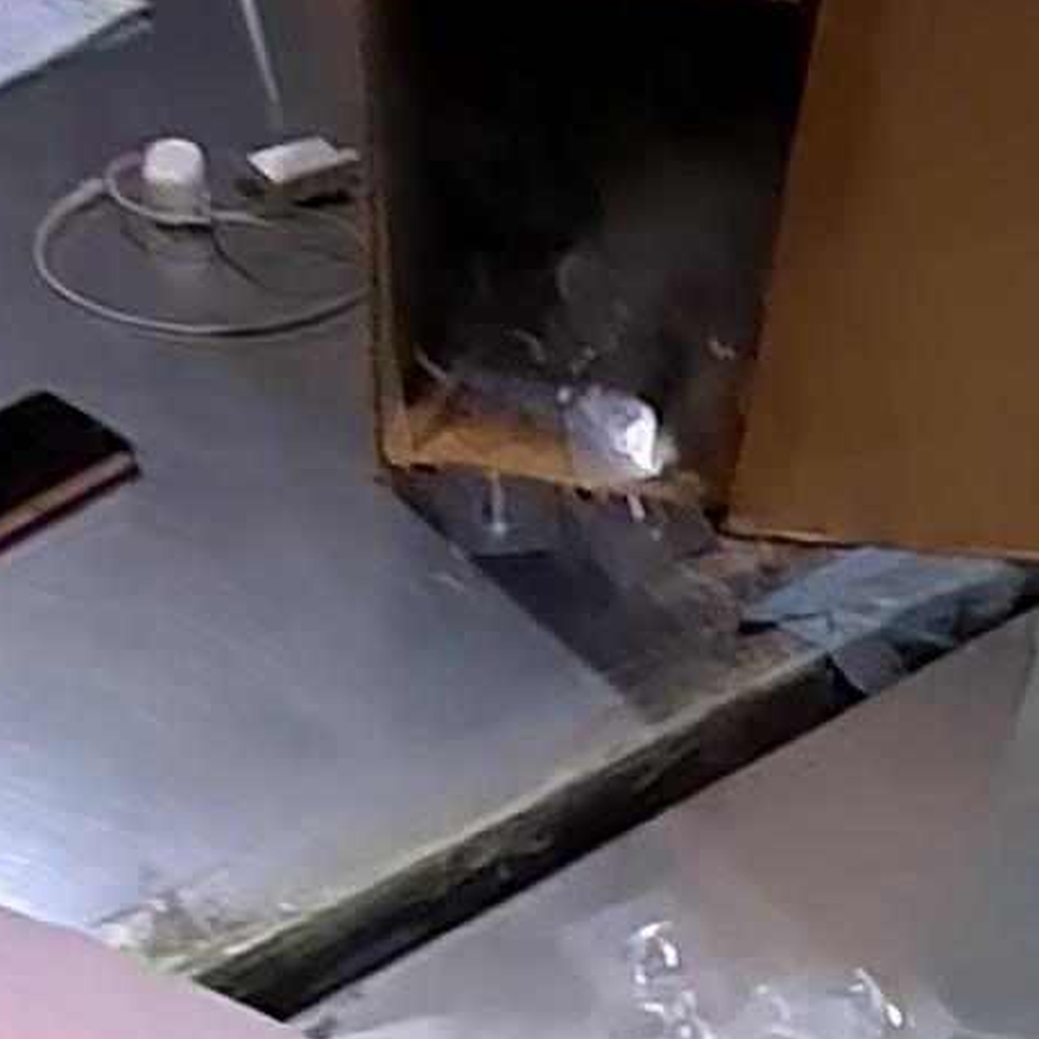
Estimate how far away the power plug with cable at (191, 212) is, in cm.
95.3
